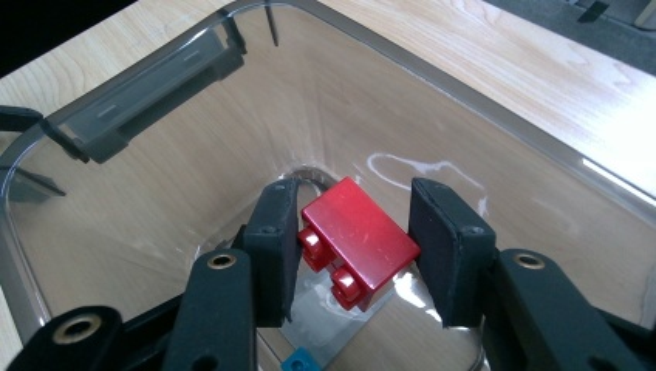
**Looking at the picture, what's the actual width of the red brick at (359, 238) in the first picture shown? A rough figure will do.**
31mm

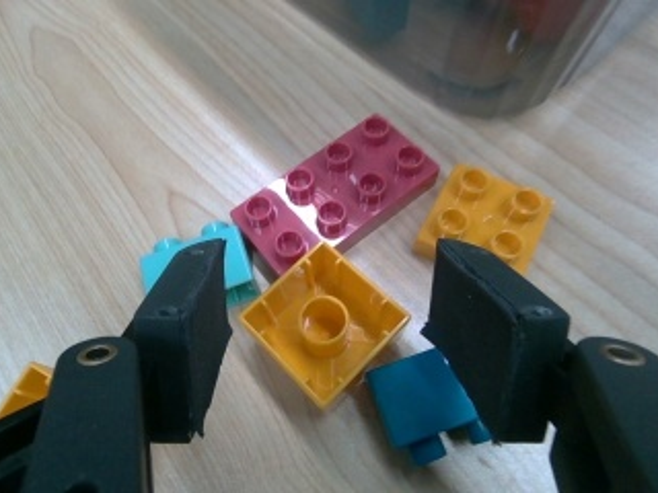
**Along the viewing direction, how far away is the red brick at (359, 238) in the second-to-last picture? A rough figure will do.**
95mm

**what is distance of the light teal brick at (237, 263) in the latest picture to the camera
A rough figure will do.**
129mm

